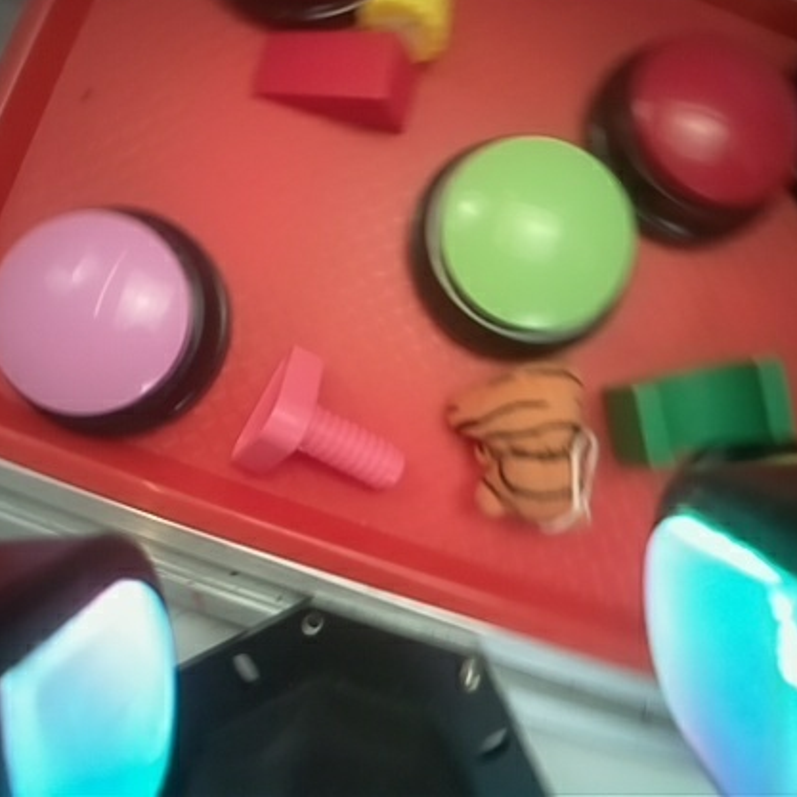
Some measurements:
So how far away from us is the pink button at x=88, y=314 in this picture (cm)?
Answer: Depth: 20 cm.
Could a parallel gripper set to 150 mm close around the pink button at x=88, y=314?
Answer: Yes.
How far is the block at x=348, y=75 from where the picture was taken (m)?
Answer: Its depth is about 0.24 m.
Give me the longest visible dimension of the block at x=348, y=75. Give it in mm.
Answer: close to 62 mm
